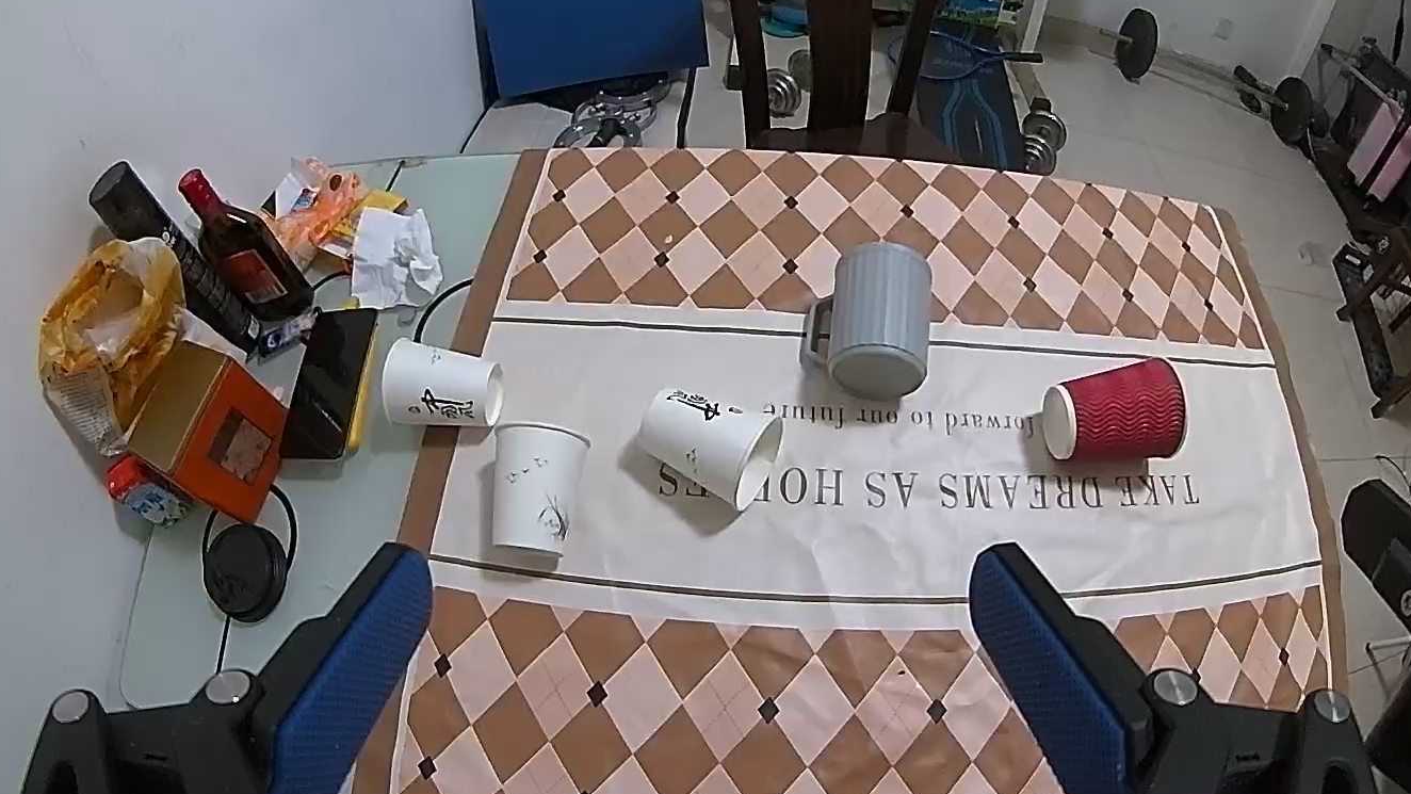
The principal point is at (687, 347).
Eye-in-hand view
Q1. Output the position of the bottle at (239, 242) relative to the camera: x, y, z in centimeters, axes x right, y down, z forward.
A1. (-44.2, -10.9, 51.1)

